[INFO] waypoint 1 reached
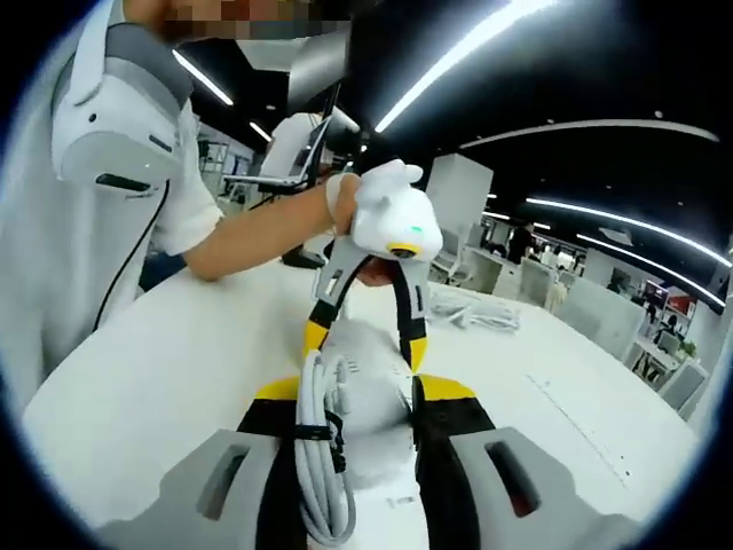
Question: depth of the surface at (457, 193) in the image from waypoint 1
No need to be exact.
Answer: 442 cm

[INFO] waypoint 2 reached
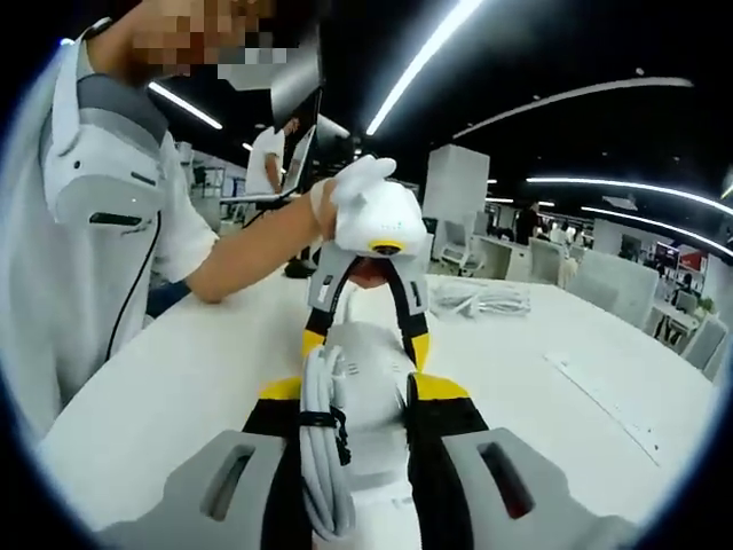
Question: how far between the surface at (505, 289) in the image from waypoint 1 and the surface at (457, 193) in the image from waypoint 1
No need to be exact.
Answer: 266 cm

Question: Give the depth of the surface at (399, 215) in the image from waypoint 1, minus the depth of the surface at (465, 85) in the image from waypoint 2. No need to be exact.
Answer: -207 cm

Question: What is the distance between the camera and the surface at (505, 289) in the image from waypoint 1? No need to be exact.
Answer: 247 cm

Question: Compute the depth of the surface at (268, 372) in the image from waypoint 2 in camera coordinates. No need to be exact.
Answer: 22 cm

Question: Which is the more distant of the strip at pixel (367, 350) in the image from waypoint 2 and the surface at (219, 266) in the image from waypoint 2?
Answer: the surface at (219, 266) in the image from waypoint 2

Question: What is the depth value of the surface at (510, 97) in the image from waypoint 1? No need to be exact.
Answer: 196 cm

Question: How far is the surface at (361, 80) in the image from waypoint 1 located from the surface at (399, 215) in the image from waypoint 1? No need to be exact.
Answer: 389 cm

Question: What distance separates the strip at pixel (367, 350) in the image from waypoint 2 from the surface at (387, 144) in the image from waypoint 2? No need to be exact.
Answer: 565 cm

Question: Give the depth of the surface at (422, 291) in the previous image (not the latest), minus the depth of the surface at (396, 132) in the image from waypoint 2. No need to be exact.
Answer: -413 cm

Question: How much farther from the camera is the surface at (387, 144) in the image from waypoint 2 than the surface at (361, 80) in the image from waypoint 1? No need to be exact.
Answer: 218 cm

